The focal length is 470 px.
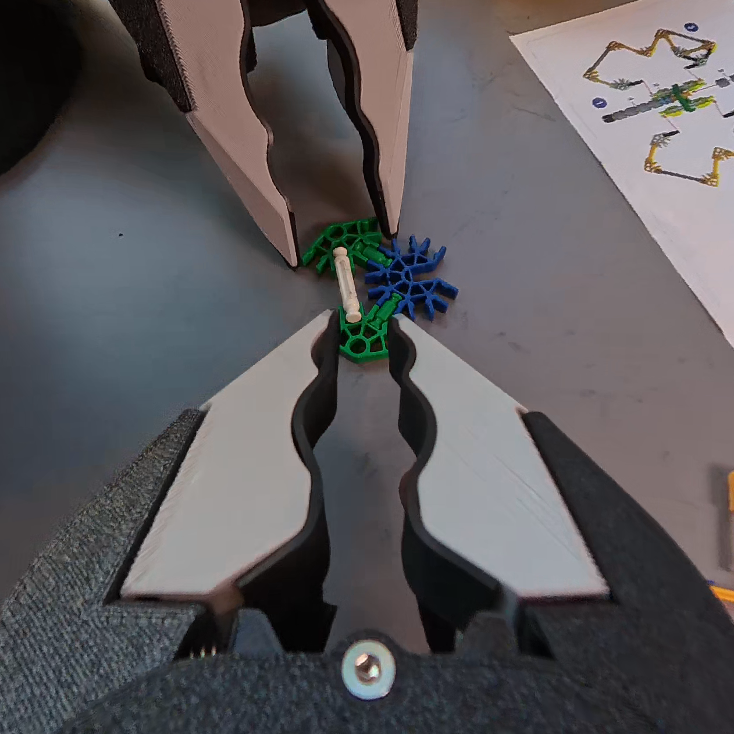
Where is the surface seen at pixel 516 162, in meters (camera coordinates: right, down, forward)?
(0.069, -0.095, 0.218)

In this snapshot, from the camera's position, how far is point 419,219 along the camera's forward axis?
0.677 ft

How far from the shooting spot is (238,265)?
198 mm

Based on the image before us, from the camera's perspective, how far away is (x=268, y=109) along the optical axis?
0.760 ft

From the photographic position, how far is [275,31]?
0.25 meters

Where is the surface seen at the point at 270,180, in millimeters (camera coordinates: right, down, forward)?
(-35, -67, 168)

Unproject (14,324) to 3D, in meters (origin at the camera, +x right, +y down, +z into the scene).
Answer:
(-0.141, -0.017, 0.187)

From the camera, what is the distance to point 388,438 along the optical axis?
17.0 cm

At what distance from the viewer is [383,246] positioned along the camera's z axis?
19.6 centimetres

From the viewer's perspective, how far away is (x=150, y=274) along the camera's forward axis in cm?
19.6

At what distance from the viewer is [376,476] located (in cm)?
16.5

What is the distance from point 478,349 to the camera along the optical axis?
0.600ft
